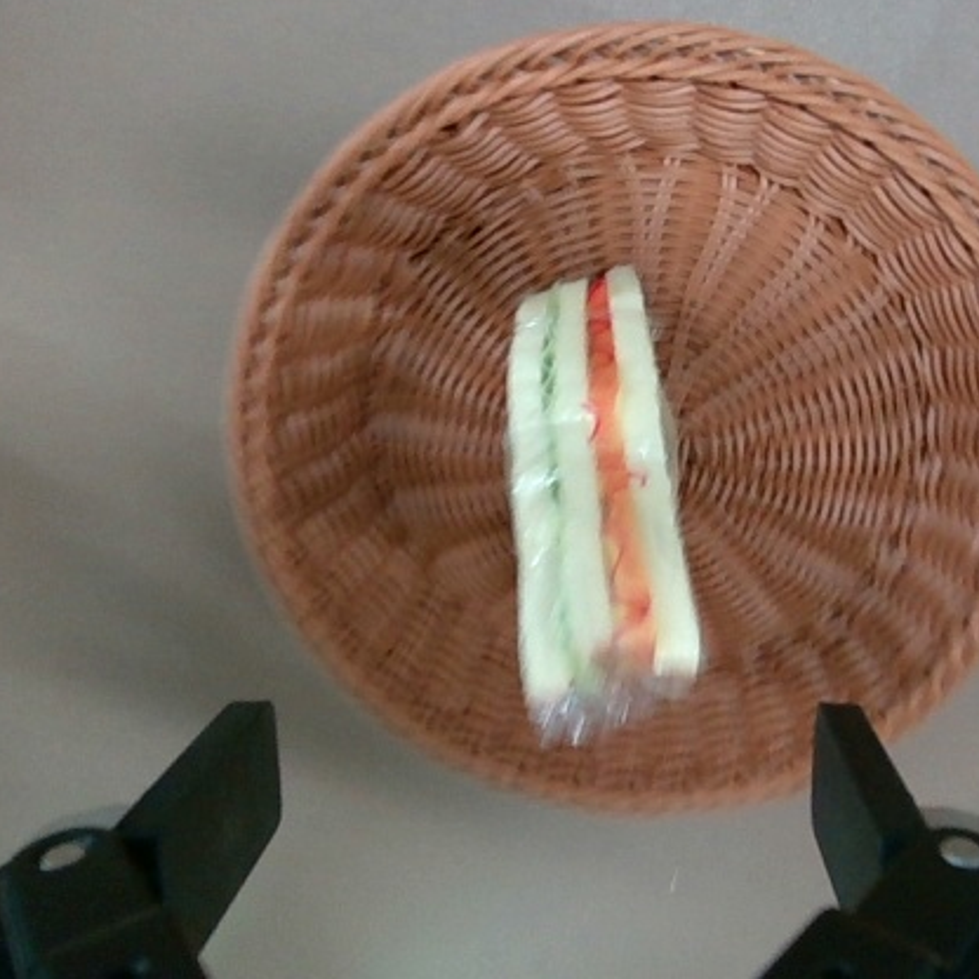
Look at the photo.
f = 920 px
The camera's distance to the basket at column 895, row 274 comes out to 13.0 inches.
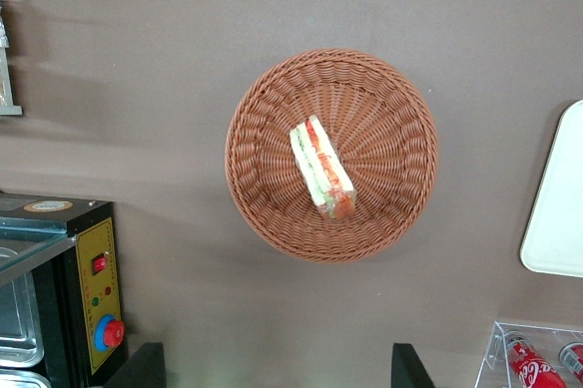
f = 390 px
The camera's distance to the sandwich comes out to 19.2 inches.
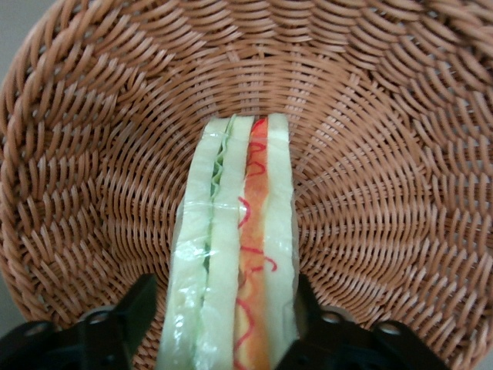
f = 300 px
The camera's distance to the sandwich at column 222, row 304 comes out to 4.3 inches.
